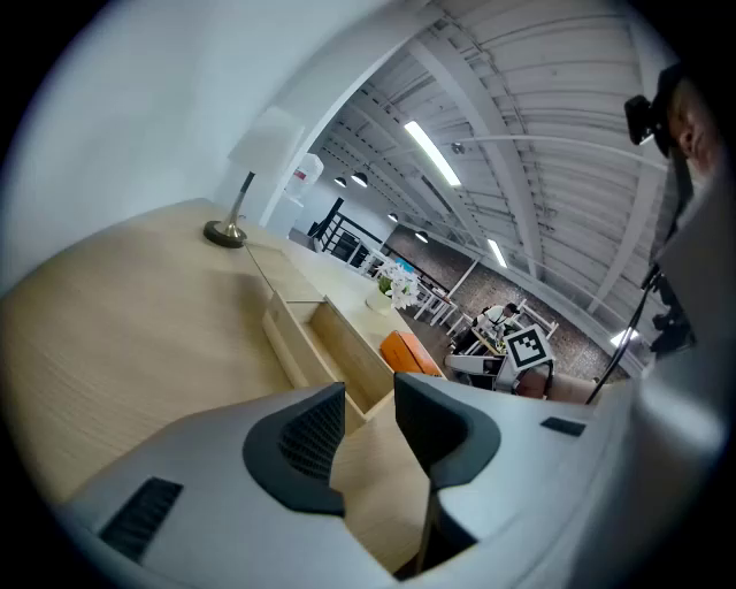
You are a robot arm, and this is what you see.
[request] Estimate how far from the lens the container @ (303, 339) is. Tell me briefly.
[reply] About 22 cm.
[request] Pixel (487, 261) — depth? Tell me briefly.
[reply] The depth is 414 cm.
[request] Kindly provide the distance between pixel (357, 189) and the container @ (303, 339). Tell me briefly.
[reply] Around 560 cm.
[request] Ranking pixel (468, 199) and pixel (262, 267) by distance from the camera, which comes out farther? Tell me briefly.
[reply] Looks like pixel (468, 199).
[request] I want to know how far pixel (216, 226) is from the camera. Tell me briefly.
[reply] It's about 38 cm away.
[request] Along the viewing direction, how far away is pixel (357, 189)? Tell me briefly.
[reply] Depth: 480 cm.
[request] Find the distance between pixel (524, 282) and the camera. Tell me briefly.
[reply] It's about 349 cm away.
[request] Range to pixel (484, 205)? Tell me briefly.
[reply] About 289 cm.
